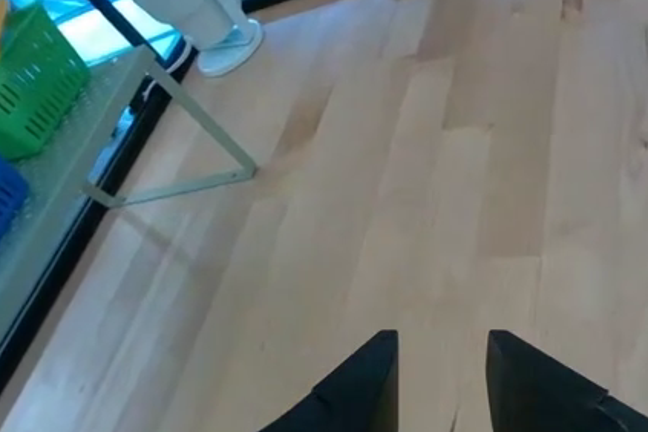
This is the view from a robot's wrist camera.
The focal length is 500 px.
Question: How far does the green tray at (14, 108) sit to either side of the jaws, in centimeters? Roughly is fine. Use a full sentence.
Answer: The side-to-side move that centers the gripper on the green tray at (14, 108) is 28 cm left.

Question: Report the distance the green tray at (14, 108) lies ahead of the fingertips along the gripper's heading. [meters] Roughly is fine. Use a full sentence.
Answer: In the gripper's forward direction, the gap from the tips to the green tray at (14, 108) measures 0.27 m.

